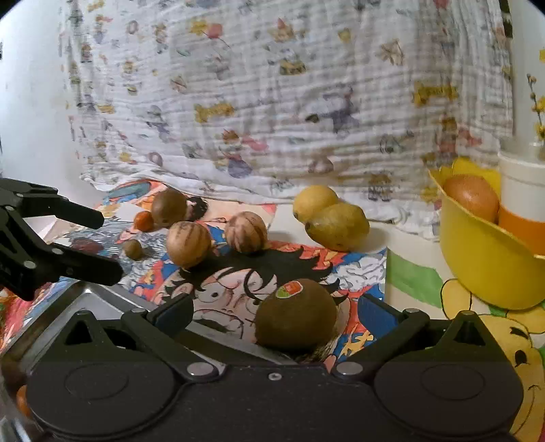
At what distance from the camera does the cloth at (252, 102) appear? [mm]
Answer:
321 millimetres
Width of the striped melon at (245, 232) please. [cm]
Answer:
4.8 centimetres
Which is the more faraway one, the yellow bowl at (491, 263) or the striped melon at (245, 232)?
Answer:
the striped melon
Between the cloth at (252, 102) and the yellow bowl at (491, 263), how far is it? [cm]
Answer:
34.3 centimetres
